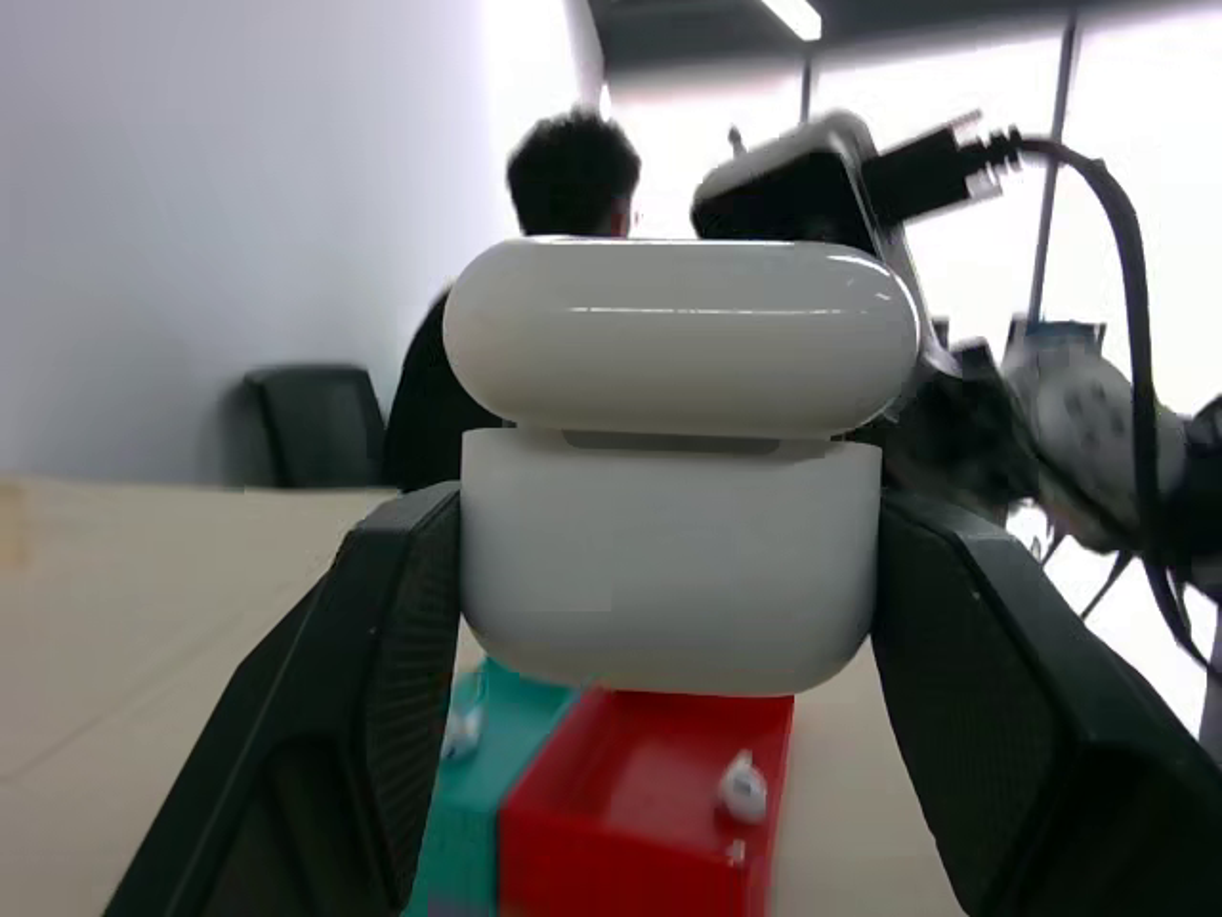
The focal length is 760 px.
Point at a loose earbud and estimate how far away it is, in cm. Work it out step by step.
Position in the image: (743, 780)
Opposite edges: (718, 788), (766, 788)
Span in the image = 766 − 718 = 48 px
True span ≈ 1.7 cm
Distance from the camera = focal length × true span ÷ span in the image = 760 × 1.7 ÷ 48 = 26.9 cm
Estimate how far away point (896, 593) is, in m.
0.09
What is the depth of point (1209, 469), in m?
0.26
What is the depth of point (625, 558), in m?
0.09
